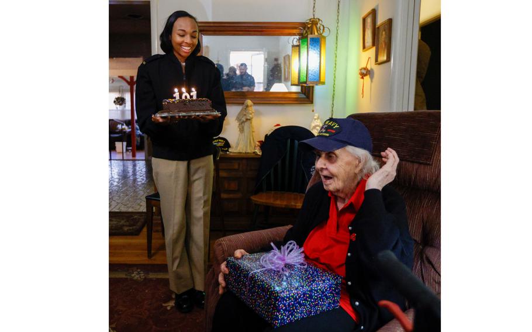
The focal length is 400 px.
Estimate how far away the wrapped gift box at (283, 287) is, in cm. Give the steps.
Edge pixels: (226, 277), (338, 307)
Real size ≈ 34.7 cm
Size in pixels = √((338 − 226)² + (307 − 277)²) = 116 px
Distance = focal length × real size / size in pixels = 400 × 34.7 / 116 = 119.7 cm
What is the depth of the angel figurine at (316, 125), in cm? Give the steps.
Edge pixels: (318, 114), (311, 132)
Real size ≈ 18.3 cm
Size in pixels = √((318 − 311)² + (132 − 114)²) = 19 px
Distance = focal length × real size / size in pixels = 400 × 18.3 / 19 = 385.3 cm
